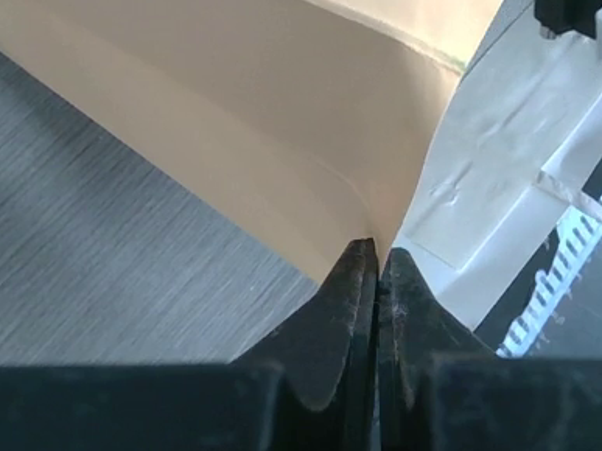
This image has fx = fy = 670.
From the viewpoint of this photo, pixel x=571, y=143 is 21.7 cm away.
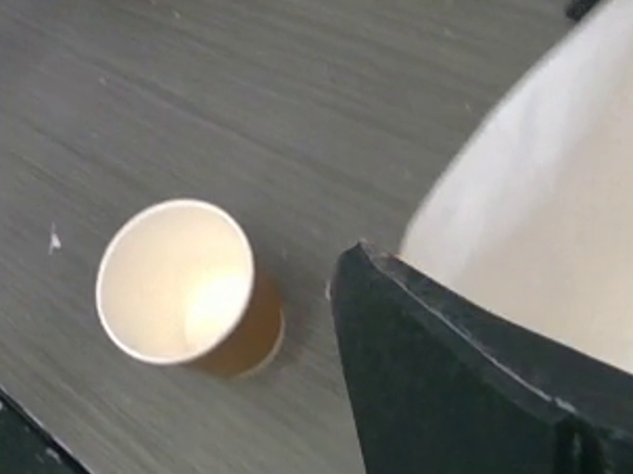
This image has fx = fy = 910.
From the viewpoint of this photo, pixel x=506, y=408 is 9.3 cm away.
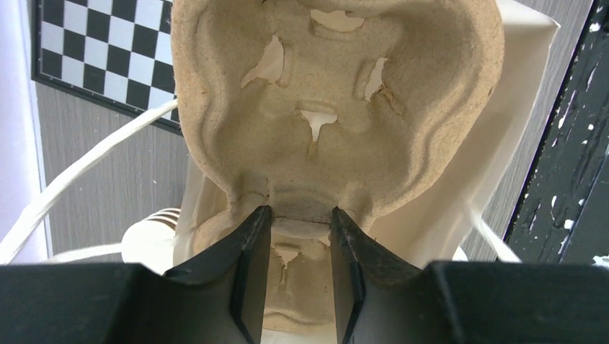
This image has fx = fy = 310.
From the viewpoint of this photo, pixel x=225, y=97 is 11.1 cm away.
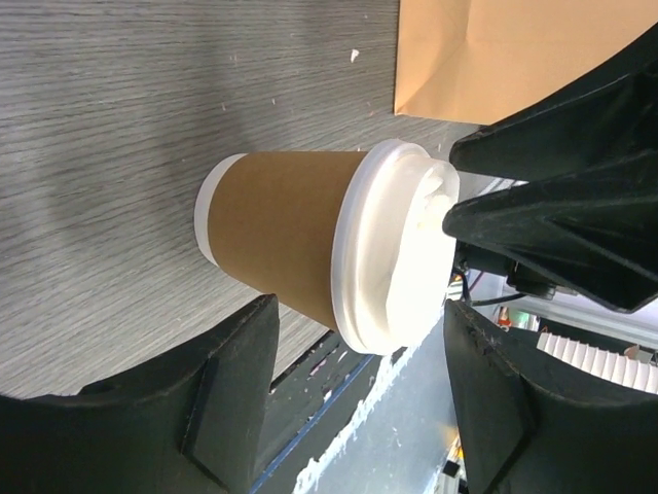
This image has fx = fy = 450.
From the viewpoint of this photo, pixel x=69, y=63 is 15.6 cm away.
